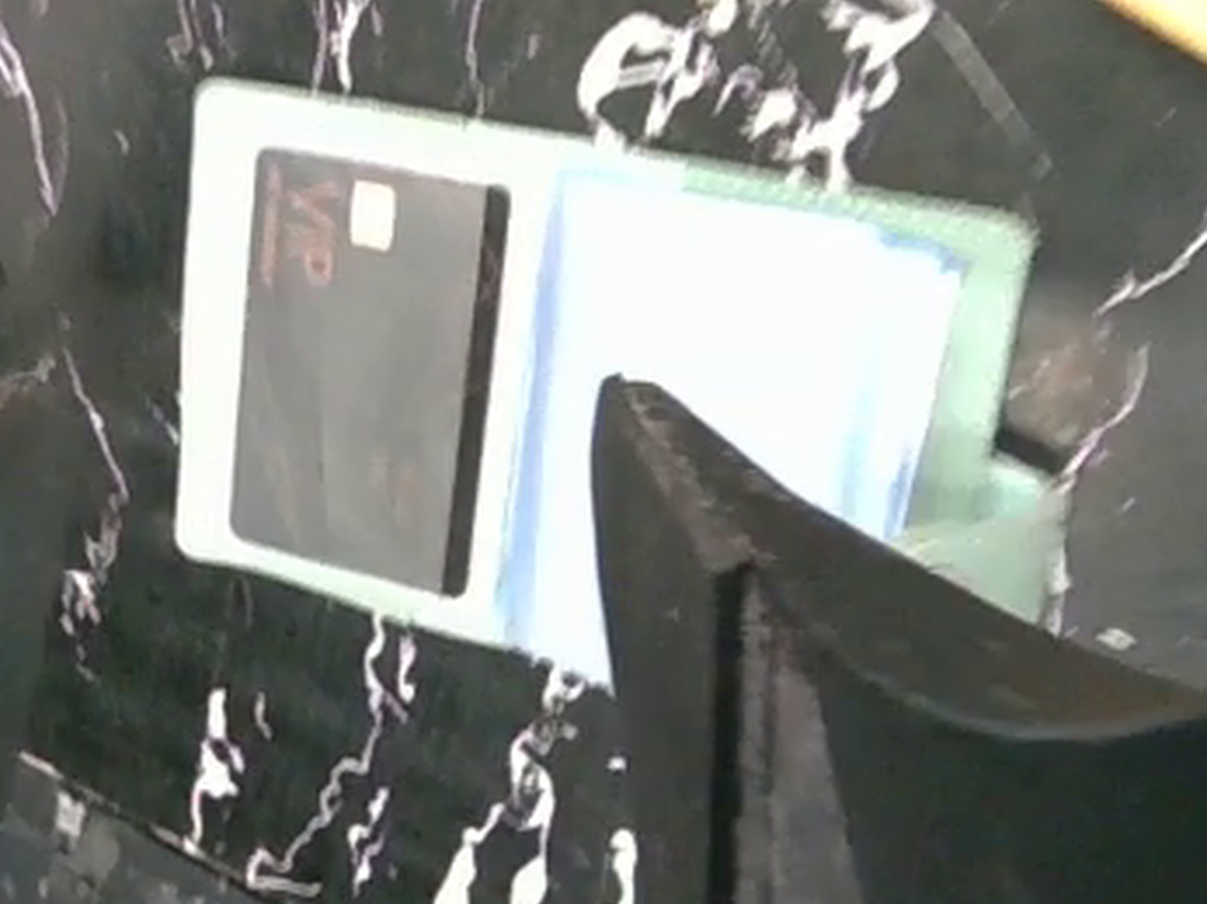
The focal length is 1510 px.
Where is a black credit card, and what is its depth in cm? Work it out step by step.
Position in the image: (370, 272)
Opposite edges: (351, 568), (383, 169)
Size in pixels = √((383 - 351)² + (568 - 169)²) = 400 px
True size ≈ 8.3 cm
Distance from the camera = focal length · true size / size in pixels = 1510 · 8.3 / 400 = 31.3 cm
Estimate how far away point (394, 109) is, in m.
0.298
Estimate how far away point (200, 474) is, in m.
0.325
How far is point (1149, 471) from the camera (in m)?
0.245
